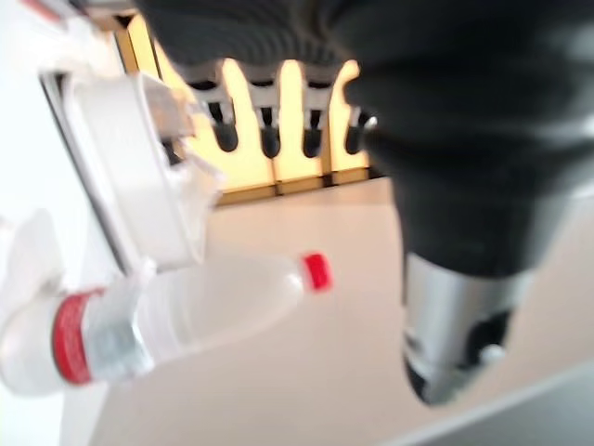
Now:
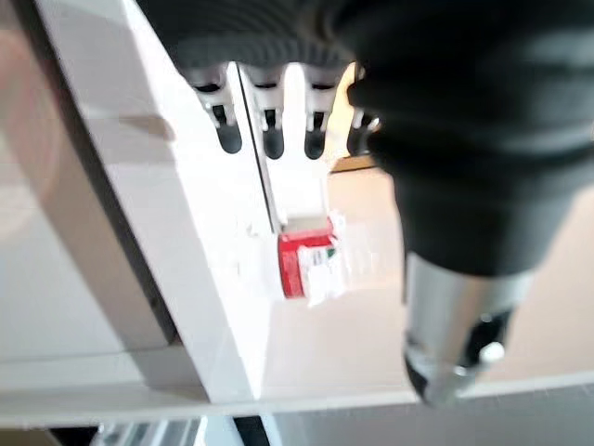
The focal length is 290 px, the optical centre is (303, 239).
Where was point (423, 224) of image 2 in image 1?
on the gripper
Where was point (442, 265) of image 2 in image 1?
on the gripper
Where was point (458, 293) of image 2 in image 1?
on the gripper
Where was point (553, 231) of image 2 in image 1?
on the gripper
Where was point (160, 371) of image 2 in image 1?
out of view
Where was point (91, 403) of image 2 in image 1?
out of view
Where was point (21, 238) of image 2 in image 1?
out of view
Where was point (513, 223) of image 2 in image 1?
on the gripper
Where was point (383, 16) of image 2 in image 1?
on the gripper
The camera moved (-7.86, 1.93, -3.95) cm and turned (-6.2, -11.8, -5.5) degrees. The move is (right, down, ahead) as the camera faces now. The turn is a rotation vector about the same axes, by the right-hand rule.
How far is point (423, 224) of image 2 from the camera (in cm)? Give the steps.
In image 1: it moves with the camera, so can't triangulate
Depth ≈ 6.4 cm
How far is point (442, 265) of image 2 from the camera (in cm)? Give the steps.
In image 1: it moves with the camera, so can't triangulate
Depth ≈ 6.6 cm
